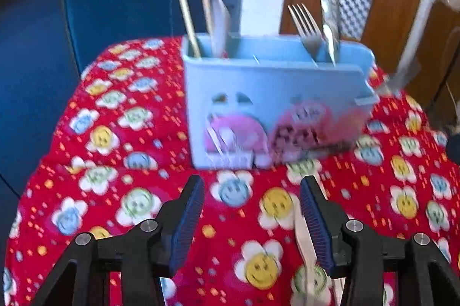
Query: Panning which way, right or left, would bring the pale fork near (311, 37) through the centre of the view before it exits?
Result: right
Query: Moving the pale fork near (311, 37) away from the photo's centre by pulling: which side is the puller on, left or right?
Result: right
